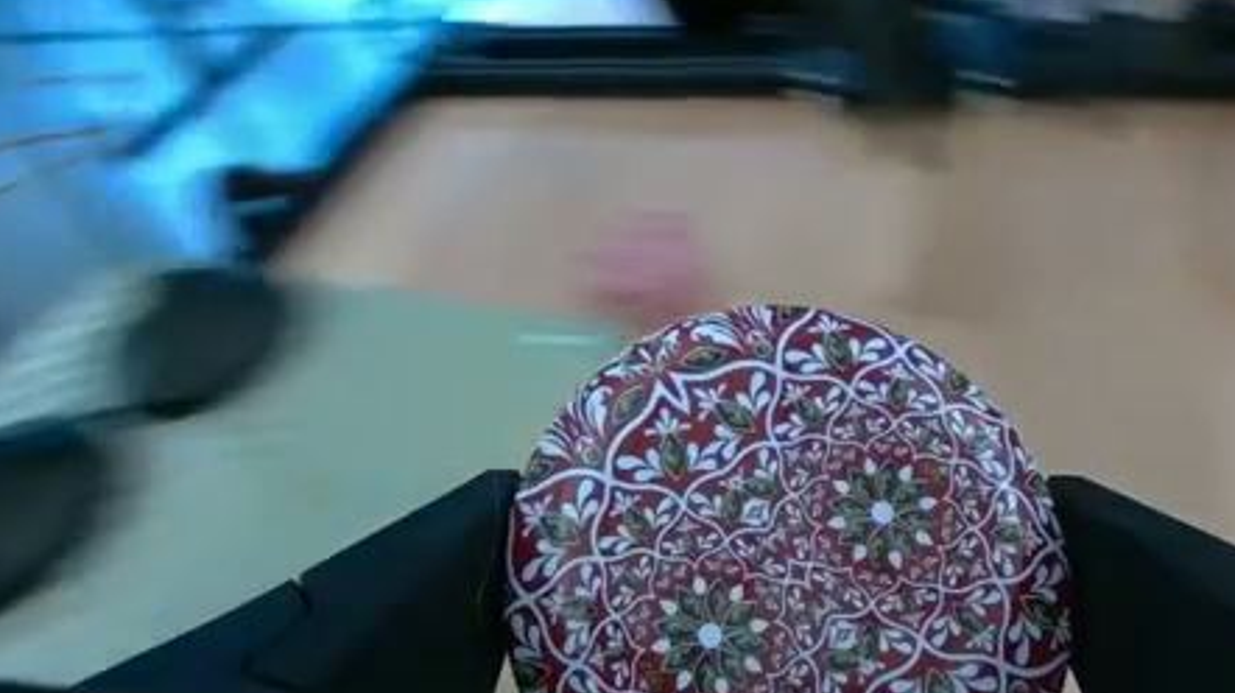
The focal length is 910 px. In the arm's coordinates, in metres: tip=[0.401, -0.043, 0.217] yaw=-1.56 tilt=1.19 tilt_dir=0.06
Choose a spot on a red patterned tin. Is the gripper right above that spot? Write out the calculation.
Red patterned tin: pixel (789, 577)
Spot straight below the gripper: (779, 512)
Gap right in the image: about 0.001 m
Gap up in the image: about -0.016 m
Image right, in the arm's axes = (cos(yaw), sin(yaw)) = (cos(-1.56), sin(-1.56)) = (0.011, -1.000)
Image up, in the arm's axes = (-sin(yaw), cos(yaw)) = (1.000, 0.011)
Move = gap right * image right + gap up * image up = 0.001 * (0.011, -1.000) + (-0.016) * (1.000, 0.011) = (-0.016, -0.001) m
New position = tip + move = (0.401, -0.043) + (-0.016, -0.001) = (0.385, -0.044) m
Distance to move = sqrt((-0.016)^2 + (-0.001)^2) = 0.016 m
Lined up (within 0.02 m)? 0.016 < 0.02, so yes
